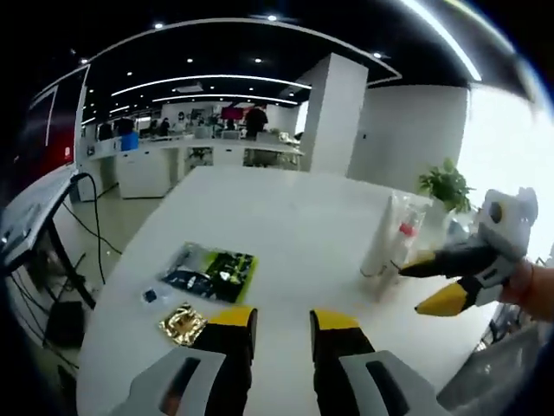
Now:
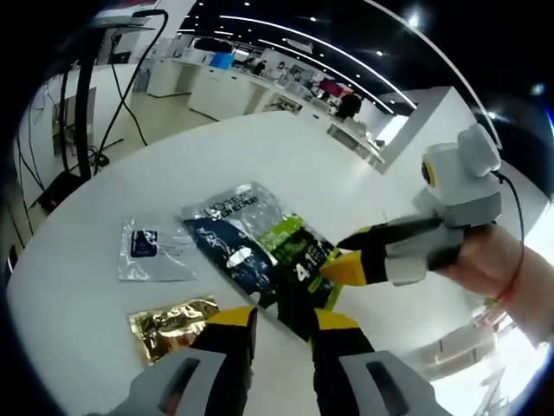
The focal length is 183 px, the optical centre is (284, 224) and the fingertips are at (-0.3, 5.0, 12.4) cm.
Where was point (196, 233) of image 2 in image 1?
[170, 282]
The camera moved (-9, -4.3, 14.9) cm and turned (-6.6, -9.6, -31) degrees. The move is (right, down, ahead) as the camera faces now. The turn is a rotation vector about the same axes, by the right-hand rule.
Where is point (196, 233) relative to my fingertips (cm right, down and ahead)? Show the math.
In image 1: (170, 282)
Lens distortion: too large to triangulate
Depth: about 14.1 cm
Right of the camera: about -7.4 cm
Down from the camera: about 0.7 cm
From the fingertips = (right, down, depth) - fingertips = (-7.4, 0.7, 14.1) - (-0.3, 5.0, 12.4) = (-7.1, -4.3, 1.7) cm
Between the fingers? no
